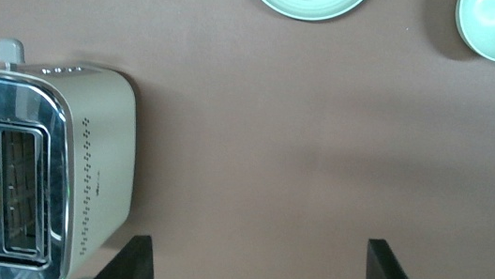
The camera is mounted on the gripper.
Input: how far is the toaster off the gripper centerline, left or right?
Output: left: 219 millimetres
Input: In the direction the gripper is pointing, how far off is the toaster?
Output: 208 millimetres
